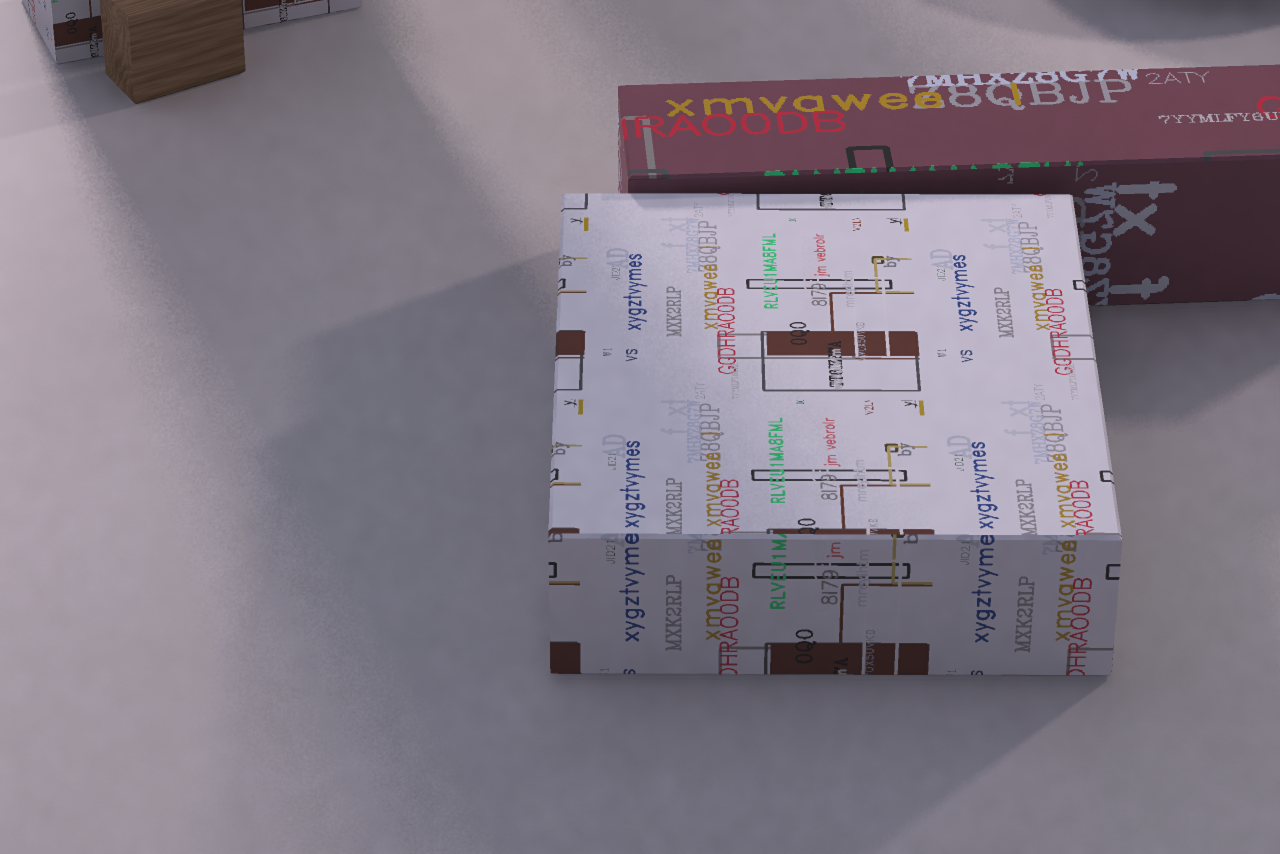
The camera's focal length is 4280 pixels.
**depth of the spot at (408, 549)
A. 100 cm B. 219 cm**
A. 100 cm

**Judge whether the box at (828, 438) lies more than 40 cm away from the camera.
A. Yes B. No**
A. Yes

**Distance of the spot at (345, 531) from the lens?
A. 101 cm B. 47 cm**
A. 101 cm

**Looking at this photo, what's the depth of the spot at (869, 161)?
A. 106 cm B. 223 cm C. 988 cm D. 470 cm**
A. 106 cm

